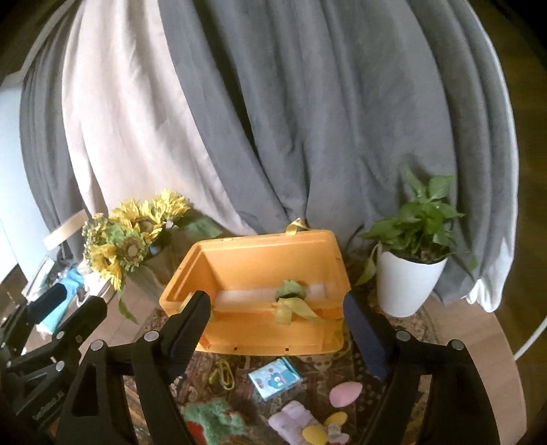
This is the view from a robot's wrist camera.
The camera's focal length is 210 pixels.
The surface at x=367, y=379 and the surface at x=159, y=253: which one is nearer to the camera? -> surface at x=367, y=379
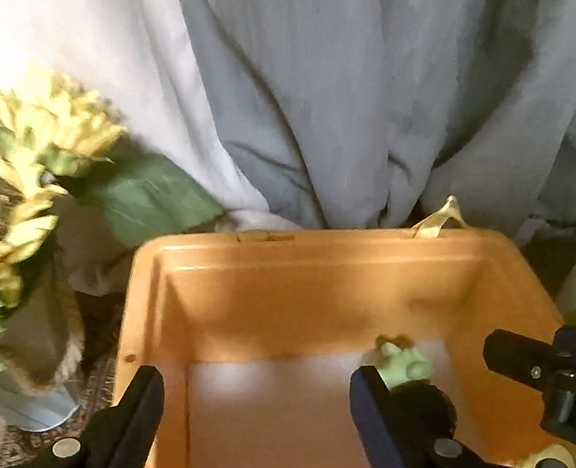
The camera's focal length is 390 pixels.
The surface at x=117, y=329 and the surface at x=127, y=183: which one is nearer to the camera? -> surface at x=127, y=183
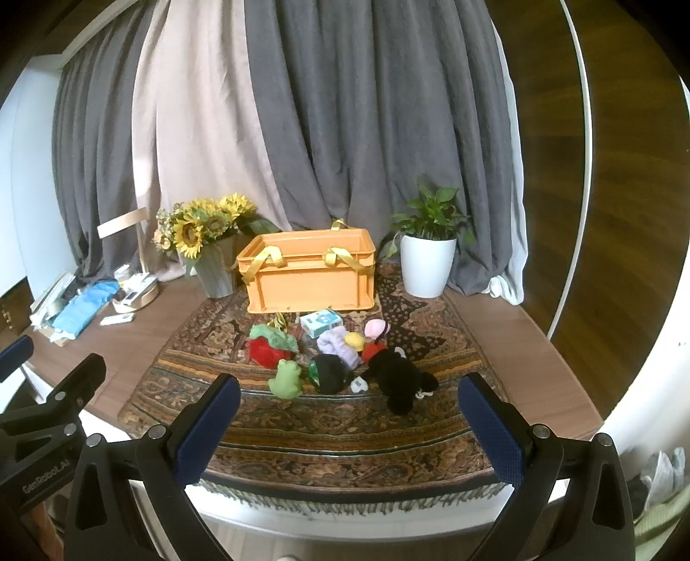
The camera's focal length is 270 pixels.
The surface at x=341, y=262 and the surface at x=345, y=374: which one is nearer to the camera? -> surface at x=345, y=374
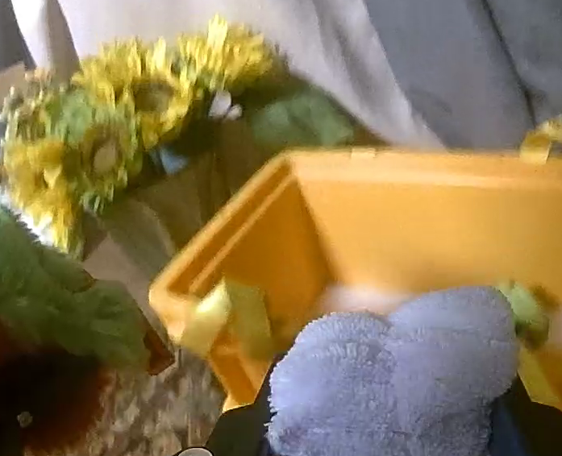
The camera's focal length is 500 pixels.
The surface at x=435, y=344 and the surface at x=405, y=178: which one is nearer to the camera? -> surface at x=435, y=344
